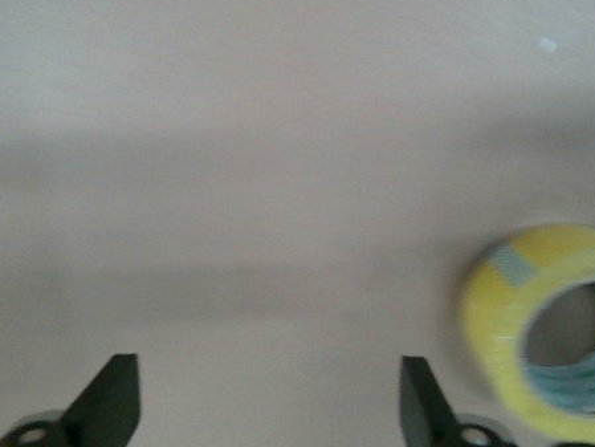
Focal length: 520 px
[request] distance camera point (105, 106)
(1) 29.0 cm
(2) 17.2 cm
[reply] 1
[request] Camera distance of the tape at (589, 332)?
(1) 30.7 cm
(2) 59.8 cm
[reply] 1
[request] Using depth, how far is point (123, 429) from the tape at (589, 332)?
(1) 12.7 cm
(2) 129.0 cm
(3) 59.6 cm
(4) 27.6 cm
[reply] 4
[request] I'd like to know which is nearer the camera: point (330, 171) or point (123, 429).
(1) point (123, 429)
(2) point (330, 171)
[reply] 1
[request] Along the viewing direction, how far away is point (318, 47)?
(1) 27.5 cm
(2) 49.4 cm
[reply] 1
[request] Give me the range from the camera to point (387, 5).
(1) 26.7 cm
(2) 93.2 cm
(3) 14.3 cm
(4) 49.9 cm
[reply] 1
